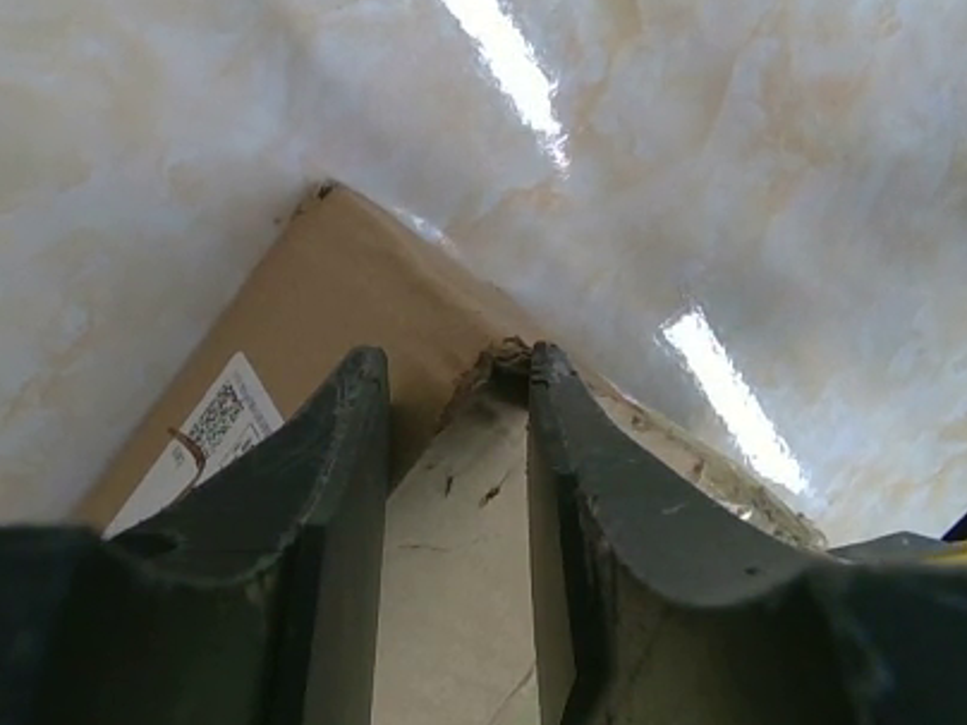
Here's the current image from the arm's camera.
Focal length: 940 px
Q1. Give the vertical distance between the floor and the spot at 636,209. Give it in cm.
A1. 0.0 cm

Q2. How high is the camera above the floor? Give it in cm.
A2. 21.8 cm

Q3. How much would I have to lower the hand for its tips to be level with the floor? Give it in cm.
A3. 9.5 cm

